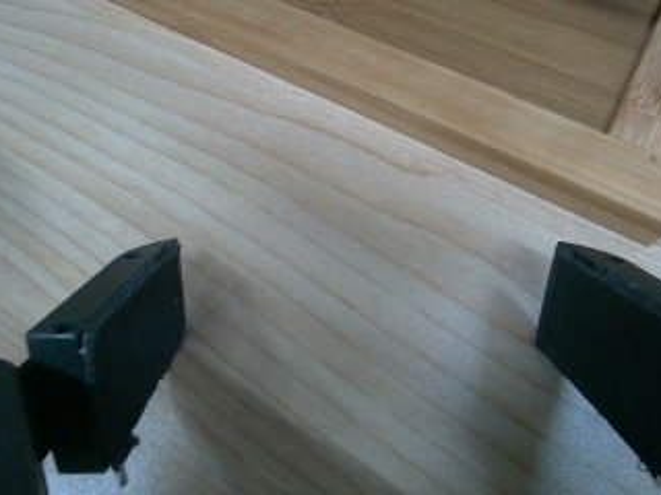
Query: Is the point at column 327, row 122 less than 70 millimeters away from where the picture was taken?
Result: Nope.
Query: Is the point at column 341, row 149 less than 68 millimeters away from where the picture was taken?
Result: Nope.
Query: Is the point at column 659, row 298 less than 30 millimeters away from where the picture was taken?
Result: Nope.
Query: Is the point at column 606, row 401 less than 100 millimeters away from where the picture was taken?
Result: Yep.
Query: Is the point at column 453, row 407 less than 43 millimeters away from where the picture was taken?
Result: Nope.
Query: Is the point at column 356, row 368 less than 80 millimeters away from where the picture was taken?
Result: Nope.
